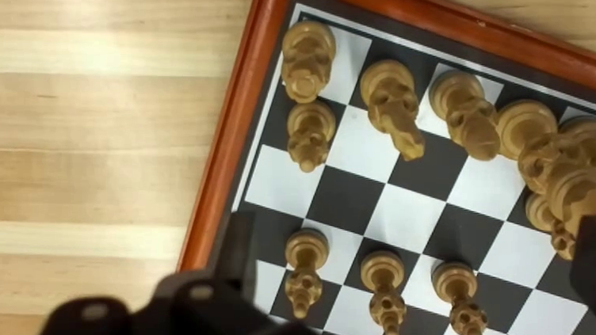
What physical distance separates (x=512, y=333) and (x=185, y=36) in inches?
11.33

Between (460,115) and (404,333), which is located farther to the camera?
(404,333)

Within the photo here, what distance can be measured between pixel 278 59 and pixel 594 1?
0.180 m

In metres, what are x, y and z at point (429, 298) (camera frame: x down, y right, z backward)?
(0.087, 0.088, -0.383)

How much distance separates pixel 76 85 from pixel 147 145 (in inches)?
2.20

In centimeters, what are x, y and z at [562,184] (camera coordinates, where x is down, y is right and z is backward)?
(0.7, 11.8, -25.7)

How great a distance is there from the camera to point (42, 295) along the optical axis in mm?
431

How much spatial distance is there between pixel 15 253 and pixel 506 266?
13.30 inches

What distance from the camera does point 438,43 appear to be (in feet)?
1.043

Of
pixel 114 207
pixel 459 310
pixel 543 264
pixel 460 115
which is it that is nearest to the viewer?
pixel 460 115

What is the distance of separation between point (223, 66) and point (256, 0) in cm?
4.8

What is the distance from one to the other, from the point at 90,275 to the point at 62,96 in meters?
0.133

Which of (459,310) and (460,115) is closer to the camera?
(460,115)

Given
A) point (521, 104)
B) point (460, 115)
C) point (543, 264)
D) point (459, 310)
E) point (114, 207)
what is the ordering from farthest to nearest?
point (114, 207) > point (543, 264) > point (459, 310) > point (521, 104) > point (460, 115)

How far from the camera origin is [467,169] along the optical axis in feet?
1.130

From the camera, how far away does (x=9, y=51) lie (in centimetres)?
35.9

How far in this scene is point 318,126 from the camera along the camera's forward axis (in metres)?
0.317

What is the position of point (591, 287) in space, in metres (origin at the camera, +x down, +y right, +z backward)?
(0.031, 0.076, -0.149)

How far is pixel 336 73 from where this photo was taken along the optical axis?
32.8 centimetres

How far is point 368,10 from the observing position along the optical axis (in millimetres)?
315

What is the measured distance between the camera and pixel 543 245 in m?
0.361

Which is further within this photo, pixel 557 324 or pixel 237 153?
pixel 557 324

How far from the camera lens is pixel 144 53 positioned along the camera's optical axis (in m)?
0.353
